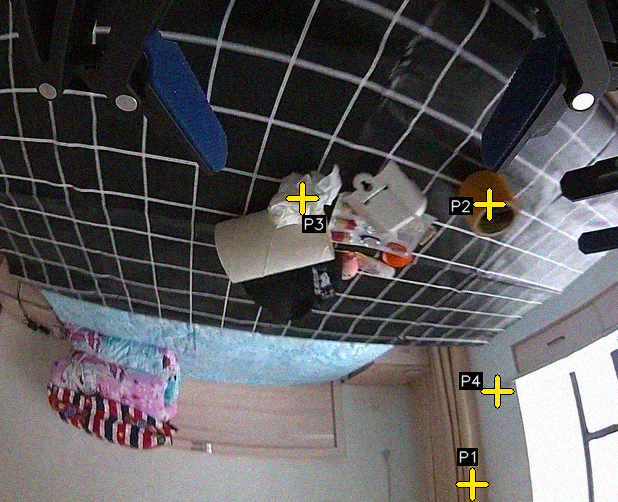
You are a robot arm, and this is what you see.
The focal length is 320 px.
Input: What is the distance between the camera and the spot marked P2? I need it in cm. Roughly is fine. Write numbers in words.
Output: Twenty-two centimetres.
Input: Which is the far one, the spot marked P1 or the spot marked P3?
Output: The spot marked P1.
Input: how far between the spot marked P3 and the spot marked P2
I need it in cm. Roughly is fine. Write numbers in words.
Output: Fourteen centimetres.
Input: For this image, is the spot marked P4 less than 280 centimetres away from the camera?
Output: Yes.
